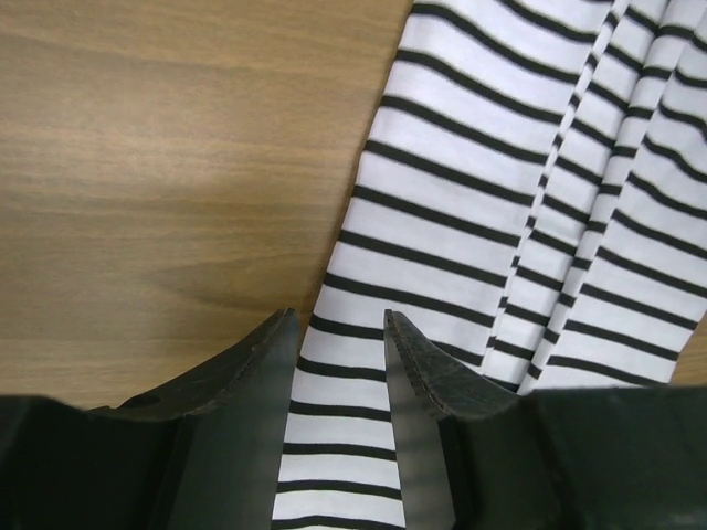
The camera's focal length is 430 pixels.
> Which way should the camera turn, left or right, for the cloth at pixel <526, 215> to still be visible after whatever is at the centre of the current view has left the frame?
right
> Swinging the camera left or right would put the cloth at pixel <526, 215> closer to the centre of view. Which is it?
right
